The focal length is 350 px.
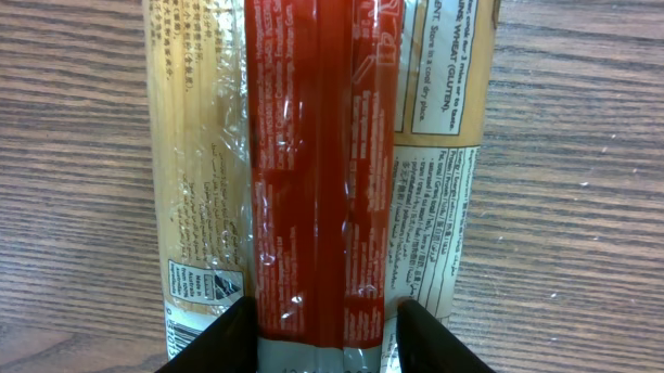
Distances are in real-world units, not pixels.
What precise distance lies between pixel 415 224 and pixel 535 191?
4.9cm

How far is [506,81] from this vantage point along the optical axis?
3.90 inches

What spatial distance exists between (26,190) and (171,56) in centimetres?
9.4

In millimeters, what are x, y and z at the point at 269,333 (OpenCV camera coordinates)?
(-14, 34, 80)

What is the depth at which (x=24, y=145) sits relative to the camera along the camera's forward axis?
0.395 ft

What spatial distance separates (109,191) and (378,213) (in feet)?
0.327

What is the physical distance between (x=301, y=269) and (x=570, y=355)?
104mm

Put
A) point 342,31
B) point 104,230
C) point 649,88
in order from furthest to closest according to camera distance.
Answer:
point 104,230
point 649,88
point 342,31

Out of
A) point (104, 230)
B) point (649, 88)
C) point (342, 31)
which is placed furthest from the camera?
point (104, 230)

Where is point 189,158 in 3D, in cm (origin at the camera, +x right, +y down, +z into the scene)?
(-3.3, -0.6, 8.2)

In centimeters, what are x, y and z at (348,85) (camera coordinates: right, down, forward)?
(0.3, -1.9, 6.7)

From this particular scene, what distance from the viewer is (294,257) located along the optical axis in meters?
0.075

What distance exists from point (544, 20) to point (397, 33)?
5.5 centimetres

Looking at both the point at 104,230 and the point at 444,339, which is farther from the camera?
the point at 104,230

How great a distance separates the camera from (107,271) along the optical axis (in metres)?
0.129

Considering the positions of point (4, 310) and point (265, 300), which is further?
point (4, 310)

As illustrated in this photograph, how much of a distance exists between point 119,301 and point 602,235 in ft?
0.551

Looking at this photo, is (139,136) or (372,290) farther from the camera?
(139,136)

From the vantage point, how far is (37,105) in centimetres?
11.6

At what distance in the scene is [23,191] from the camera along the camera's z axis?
0.125 metres

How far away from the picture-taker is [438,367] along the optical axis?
6.2 centimetres

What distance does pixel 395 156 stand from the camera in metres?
0.076

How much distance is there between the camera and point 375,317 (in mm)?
78
